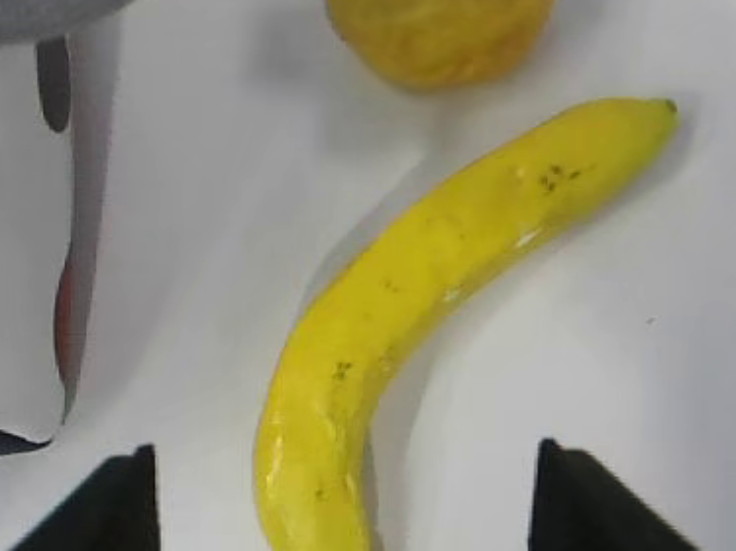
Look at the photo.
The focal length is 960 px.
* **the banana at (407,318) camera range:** 11.2 inches.
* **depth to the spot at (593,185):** 11.7 inches.
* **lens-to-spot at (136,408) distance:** 12.4 inches.
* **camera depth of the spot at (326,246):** 12.9 inches.
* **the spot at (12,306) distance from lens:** 10.7 inches.
